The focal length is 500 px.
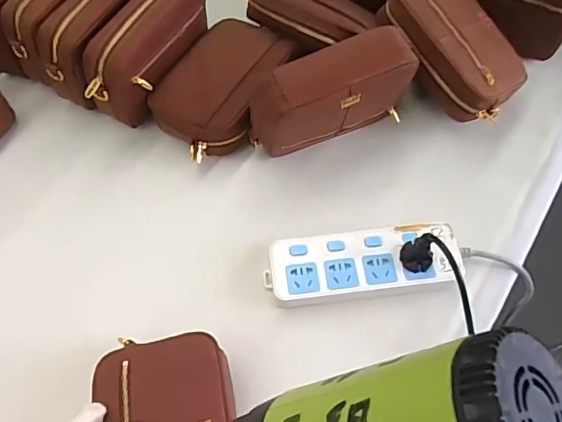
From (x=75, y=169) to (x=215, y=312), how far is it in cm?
25.6

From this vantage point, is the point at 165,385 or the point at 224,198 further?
the point at 224,198

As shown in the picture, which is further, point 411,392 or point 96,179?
point 96,179

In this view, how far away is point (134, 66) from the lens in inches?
22.70

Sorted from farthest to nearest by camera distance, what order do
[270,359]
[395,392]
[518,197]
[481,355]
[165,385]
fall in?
1. [518,197]
2. [270,359]
3. [165,385]
4. [395,392]
5. [481,355]

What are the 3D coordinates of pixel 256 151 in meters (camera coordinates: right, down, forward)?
(-0.030, -0.075, 0.638)

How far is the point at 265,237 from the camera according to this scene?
591 mm

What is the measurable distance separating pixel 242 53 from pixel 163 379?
1.315 feet

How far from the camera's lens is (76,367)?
536 millimetres

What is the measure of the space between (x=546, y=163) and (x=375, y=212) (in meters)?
0.223

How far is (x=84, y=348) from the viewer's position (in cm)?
54.6

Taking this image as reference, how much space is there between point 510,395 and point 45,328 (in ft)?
1.652

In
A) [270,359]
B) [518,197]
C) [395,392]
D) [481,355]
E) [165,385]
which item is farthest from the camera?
[518,197]

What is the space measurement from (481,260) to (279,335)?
0.242 meters

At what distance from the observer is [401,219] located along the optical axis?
1.943 ft

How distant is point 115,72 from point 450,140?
0.405 metres

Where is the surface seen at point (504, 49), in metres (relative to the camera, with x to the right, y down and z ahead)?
(0.273, -0.197, 0.617)

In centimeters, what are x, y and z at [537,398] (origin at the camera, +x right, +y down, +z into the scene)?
(10.4, 7.6, 20.5)

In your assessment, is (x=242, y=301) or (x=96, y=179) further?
(x=96, y=179)

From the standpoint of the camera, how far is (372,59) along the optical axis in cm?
55.1

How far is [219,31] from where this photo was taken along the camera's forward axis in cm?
68.3

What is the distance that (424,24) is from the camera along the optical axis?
0.596 meters

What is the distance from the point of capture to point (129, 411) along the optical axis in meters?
0.438
